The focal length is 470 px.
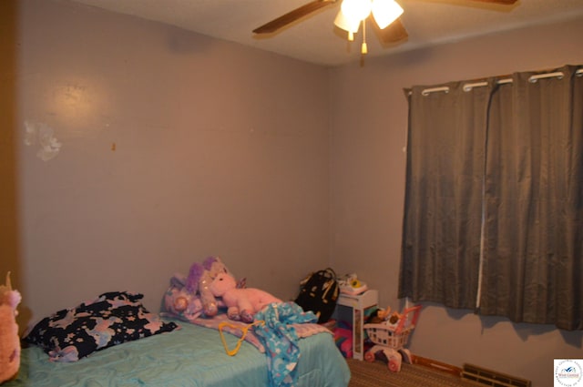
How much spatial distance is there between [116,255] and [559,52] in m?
3.32

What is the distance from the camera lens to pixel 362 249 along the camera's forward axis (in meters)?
4.38

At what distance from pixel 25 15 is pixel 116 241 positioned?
1.45 m

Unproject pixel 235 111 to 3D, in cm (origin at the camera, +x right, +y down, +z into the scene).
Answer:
(-45, -66, 377)

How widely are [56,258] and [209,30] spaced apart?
1.90 m

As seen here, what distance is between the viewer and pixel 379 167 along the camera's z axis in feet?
13.9

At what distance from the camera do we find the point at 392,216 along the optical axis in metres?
4.14

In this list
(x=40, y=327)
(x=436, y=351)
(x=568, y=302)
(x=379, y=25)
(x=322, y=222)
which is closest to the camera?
(x=379, y=25)

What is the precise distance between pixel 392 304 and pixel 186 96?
249cm

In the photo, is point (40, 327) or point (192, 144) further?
point (192, 144)

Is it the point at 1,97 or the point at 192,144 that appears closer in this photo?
the point at 1,97

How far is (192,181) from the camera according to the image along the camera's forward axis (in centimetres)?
349

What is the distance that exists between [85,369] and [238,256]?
5.31 ft

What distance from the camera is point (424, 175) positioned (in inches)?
151

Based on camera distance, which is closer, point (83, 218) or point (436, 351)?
point (83, 218)

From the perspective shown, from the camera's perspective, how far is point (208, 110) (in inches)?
141

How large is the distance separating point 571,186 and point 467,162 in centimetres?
72

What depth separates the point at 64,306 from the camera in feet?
9.38

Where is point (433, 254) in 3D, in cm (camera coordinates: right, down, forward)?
(115, 49, 378)

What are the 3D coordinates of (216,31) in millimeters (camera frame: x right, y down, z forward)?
(-559, -1206, 3475)

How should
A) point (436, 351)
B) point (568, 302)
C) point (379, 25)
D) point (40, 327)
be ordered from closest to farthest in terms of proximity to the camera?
point (379, 25) < point (40, 327) < point (568, 302) < point (436, 351)

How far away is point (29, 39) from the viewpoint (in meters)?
2.70

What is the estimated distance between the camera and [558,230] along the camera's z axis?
3.17 m
